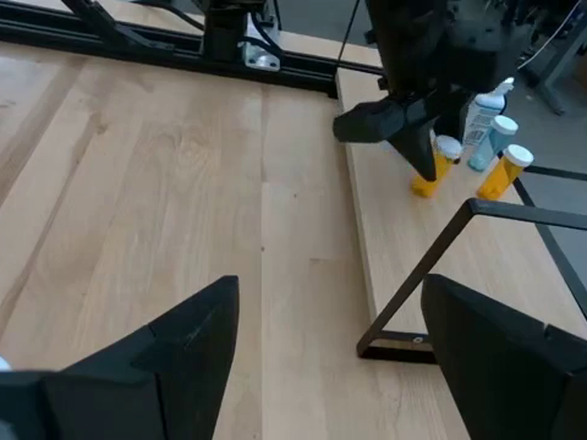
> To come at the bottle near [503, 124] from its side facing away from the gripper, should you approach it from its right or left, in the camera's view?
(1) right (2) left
1
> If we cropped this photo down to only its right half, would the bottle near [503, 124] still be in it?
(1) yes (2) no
1
